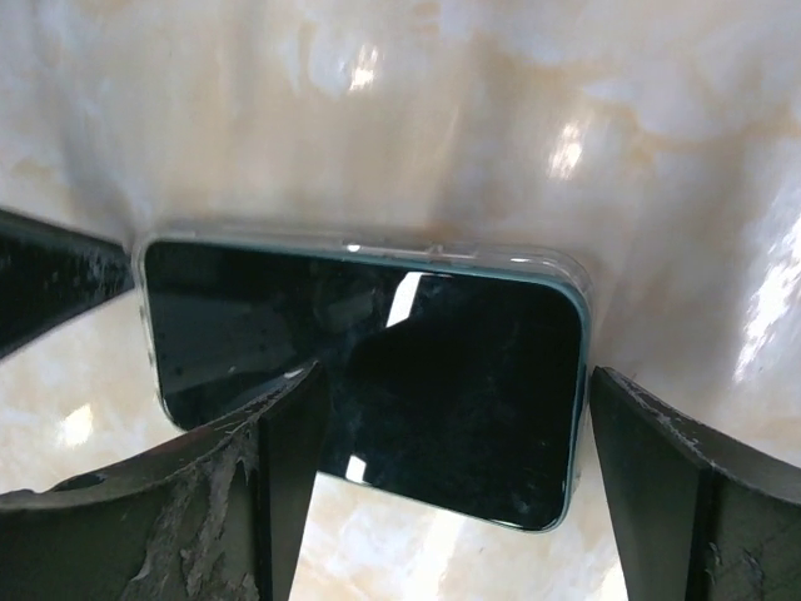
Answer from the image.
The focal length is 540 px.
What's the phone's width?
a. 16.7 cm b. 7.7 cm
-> b.
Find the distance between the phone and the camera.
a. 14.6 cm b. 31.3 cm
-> a.
